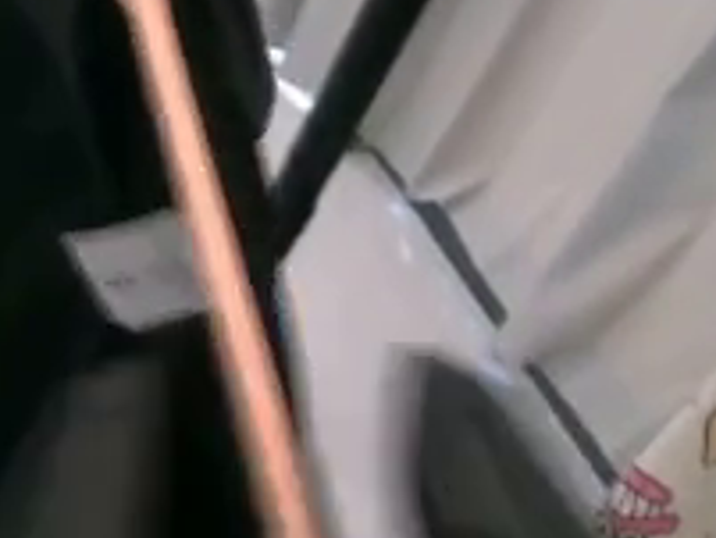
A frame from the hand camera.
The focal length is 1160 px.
Is it the spot at (318, 343) or the spot at (411, 140) that's farther from the camera? spot at (411, 140)
Depth reading at the spot at (621, 326) in m? 1.77
What is the true 3D distance from the spot at (561, 23) to the spot at (621, 326) in m? 0.47
